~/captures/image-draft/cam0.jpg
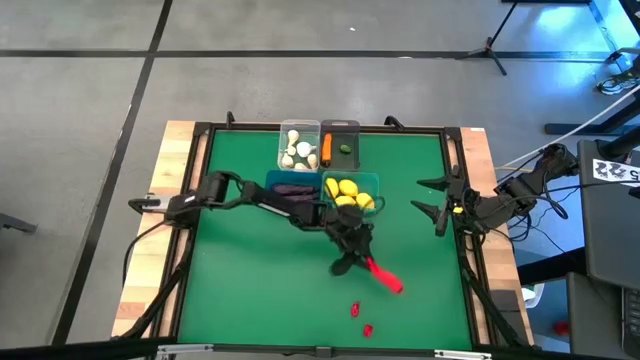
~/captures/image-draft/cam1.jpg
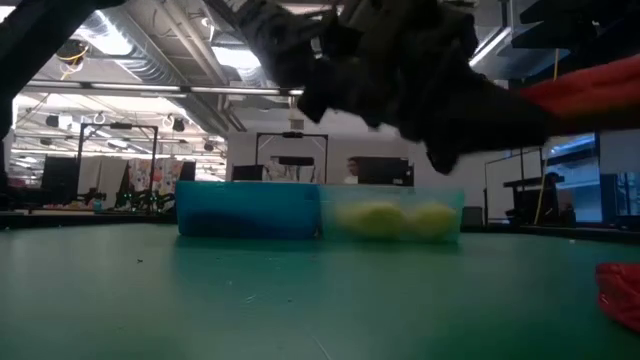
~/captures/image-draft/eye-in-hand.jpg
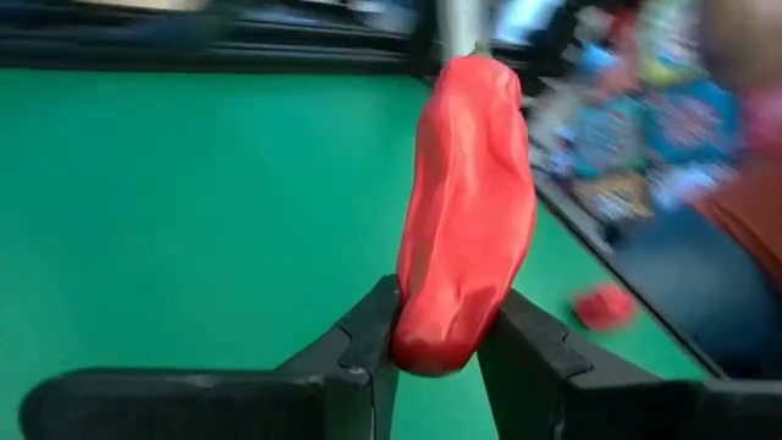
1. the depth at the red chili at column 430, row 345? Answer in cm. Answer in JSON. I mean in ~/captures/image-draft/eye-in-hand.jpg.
{"estimate_cm": 8.0}
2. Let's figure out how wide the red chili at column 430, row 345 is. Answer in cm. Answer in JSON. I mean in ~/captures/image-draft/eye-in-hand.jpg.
{"estimate_cm": 3.0}
